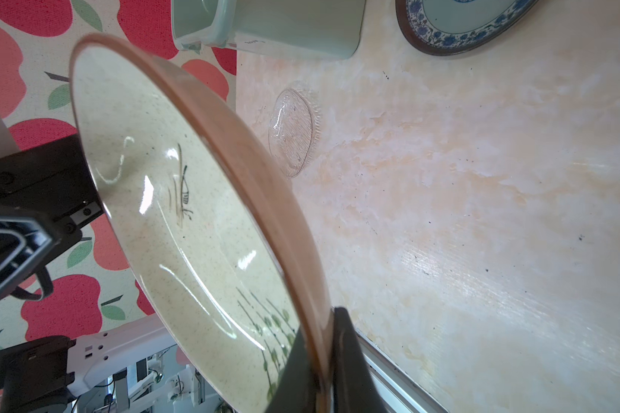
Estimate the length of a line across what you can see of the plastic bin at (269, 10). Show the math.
Actual size ≈ 29.1 cm
Opposite edges: (171, 12), (363, 12)
Size in pixels = 363 - 171 = 192 px
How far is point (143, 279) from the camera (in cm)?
16.9
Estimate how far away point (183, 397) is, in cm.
116.0
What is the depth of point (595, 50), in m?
0.18
